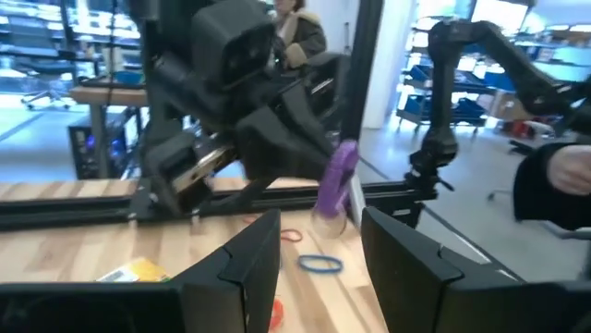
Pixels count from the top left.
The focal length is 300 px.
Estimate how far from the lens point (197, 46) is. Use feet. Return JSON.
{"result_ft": 0.7}
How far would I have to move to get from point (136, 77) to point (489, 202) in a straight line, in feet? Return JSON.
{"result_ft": 10.3}
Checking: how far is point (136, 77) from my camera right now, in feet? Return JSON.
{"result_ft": 6.2}
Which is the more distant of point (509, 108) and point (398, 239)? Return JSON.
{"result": "point (509, 108)"}
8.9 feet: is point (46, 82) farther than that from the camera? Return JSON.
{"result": true}
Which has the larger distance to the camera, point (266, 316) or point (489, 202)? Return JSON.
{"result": "point (489, 202)"}
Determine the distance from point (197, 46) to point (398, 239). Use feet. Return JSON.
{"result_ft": 0.6}
